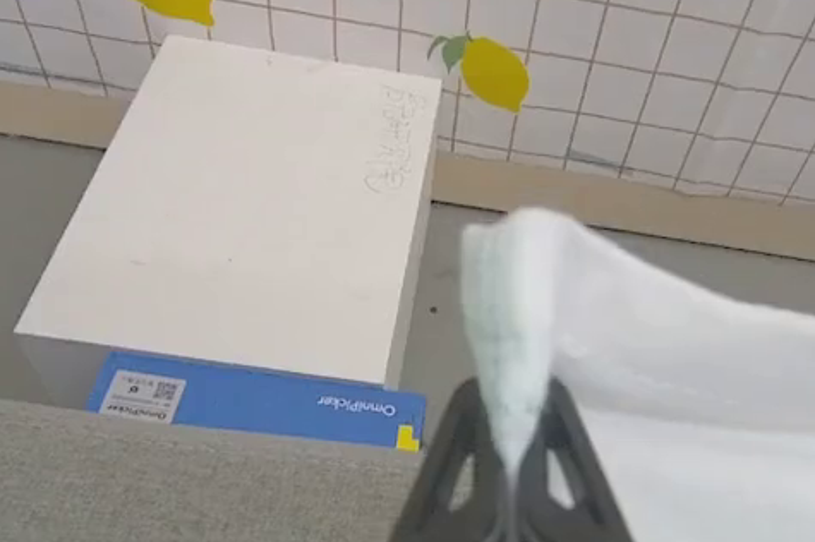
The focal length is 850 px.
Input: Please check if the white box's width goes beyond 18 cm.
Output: yep
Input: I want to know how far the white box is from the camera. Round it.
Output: 58 cm
